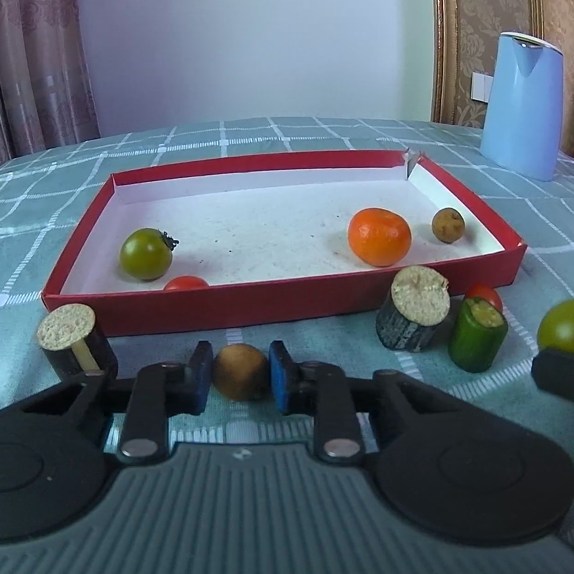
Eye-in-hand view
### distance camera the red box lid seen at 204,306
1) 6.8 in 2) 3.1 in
1

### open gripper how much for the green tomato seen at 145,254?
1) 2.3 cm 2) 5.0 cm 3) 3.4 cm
3

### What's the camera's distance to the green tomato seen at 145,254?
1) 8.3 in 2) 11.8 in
1

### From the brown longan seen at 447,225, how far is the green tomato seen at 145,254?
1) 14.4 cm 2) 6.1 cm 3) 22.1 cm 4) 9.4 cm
3

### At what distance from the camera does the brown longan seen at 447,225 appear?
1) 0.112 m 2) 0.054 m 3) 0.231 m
3

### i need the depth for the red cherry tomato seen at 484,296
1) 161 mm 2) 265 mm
1

